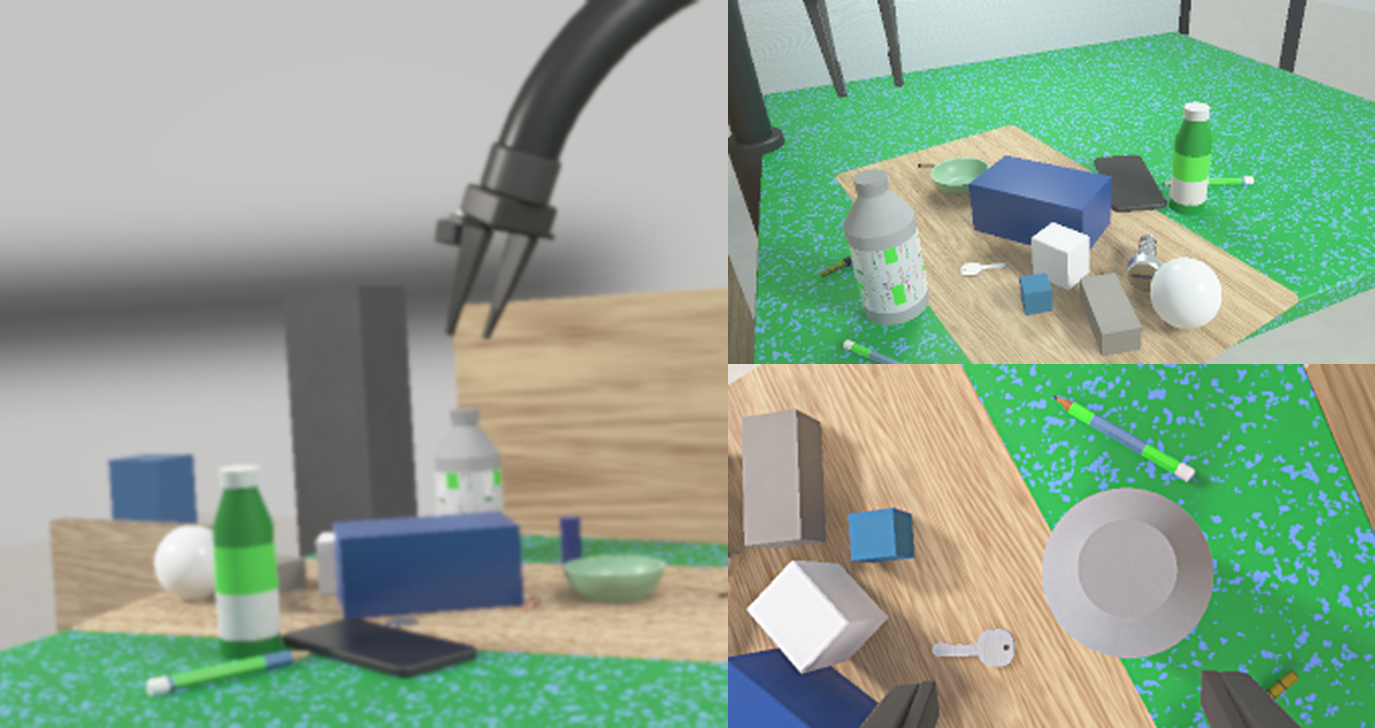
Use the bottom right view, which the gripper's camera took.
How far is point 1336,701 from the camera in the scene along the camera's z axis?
29.1cm

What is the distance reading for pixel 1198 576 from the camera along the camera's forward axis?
0.629 ft

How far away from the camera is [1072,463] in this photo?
0.319m

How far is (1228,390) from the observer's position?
12.20 inches

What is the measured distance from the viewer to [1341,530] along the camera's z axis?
29.6 cm

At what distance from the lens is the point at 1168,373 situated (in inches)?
12.41

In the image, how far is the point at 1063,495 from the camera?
318 mm

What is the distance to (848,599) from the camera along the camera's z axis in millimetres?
300
